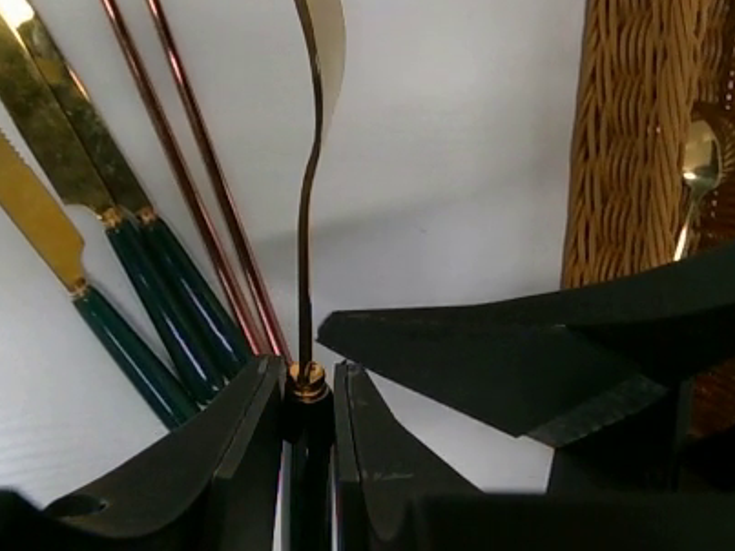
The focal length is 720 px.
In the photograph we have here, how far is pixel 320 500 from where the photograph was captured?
0.483 feet

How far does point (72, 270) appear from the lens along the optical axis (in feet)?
0.810

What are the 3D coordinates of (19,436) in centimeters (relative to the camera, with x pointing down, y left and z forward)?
(5.8, 12.6, 25.0)

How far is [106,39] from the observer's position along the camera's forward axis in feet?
0.791

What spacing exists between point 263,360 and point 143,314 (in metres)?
0.138

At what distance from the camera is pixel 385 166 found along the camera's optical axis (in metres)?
0.309

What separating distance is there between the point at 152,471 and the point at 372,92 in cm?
23.8

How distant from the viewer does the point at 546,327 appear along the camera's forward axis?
0.168 m

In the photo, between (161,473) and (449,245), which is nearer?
(161,473)

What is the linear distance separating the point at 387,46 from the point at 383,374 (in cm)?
15.4

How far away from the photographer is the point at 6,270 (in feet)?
0.780

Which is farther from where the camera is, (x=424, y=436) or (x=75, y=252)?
(x=424, y=436)

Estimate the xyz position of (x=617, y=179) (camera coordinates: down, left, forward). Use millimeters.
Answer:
(-44, -116, 339)

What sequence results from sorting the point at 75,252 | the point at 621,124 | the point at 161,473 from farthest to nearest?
the point at 621,124 > the point at 75,252 > the point at 161,473

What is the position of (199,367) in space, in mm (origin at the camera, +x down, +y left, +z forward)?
(36, 65, 273)

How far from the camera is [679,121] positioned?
30.6 centimetres

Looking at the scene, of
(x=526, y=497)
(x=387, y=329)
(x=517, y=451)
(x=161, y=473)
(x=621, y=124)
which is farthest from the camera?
(x=517, y=451)

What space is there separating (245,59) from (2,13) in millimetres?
83

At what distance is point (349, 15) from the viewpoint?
28.6 centimetres

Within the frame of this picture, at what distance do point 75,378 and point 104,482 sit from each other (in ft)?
0.629

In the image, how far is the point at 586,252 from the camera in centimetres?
36.0

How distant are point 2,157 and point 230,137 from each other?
80mm

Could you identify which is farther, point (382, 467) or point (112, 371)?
point (112, 371)
